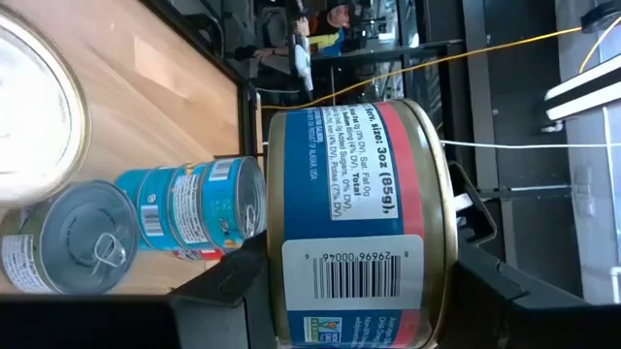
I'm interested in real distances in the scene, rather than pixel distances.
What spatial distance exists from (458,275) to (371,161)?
3.2 cm

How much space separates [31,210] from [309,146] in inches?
8.20

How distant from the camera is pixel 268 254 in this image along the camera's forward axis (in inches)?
2.94

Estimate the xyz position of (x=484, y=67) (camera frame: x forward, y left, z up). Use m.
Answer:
(2.186, -1.203, 0.778)

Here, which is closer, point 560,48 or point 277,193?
point 277,193

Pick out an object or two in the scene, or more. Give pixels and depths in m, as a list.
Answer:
- blue salmon tin (354,225): 0.070 m
- pale lid (35,122): 0.141 m

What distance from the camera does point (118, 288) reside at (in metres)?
0.291

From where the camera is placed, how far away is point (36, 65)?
0.142 metres

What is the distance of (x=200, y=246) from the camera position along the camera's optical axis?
11.17 inches

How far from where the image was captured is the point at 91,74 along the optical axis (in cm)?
27.6

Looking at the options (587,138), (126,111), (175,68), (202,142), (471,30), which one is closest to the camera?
(126,111)

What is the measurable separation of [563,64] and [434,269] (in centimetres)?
280.3

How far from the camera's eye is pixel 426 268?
6.9 cm

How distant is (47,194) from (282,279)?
14.0 centimetres

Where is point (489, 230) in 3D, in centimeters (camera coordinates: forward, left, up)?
(20.6, -11.6, -3.4)

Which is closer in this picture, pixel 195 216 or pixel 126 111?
pixel 195 216

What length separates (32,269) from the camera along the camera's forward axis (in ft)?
0.611

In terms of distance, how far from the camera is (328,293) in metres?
0.072
